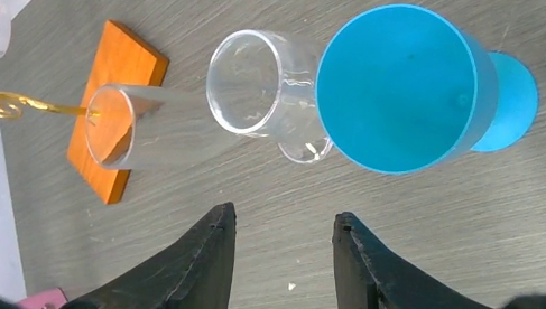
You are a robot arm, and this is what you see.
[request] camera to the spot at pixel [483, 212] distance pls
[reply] Around 0.362 m.
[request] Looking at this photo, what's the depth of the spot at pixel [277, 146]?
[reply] Around 0.488 m.
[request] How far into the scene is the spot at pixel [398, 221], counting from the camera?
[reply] Around 0.407 m.
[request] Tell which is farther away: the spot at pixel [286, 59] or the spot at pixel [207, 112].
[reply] The spot at pixel [207, 112].
